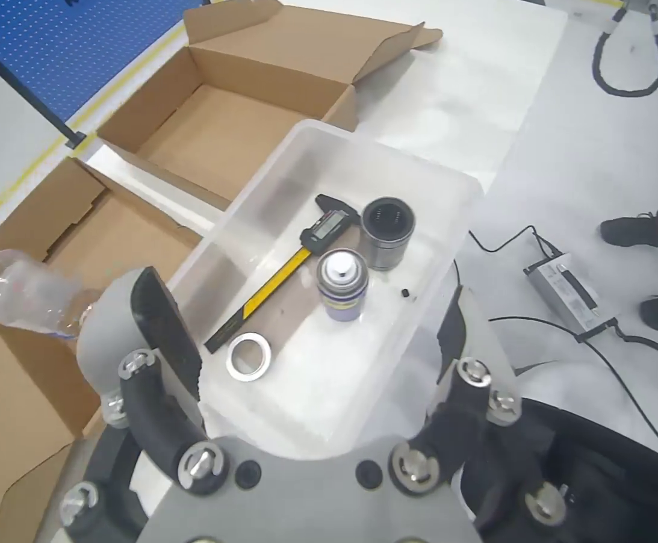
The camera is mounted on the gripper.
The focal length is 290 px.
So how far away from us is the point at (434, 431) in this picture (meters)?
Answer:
0.072 m
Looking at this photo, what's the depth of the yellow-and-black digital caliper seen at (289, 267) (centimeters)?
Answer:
33.6 cm
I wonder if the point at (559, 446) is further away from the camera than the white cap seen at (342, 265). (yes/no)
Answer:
Yes
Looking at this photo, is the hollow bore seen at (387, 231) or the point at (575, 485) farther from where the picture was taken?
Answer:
The point at (575, 485)
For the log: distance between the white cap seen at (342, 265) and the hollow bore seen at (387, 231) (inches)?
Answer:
3.2 in
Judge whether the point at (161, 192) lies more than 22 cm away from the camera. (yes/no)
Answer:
Yes
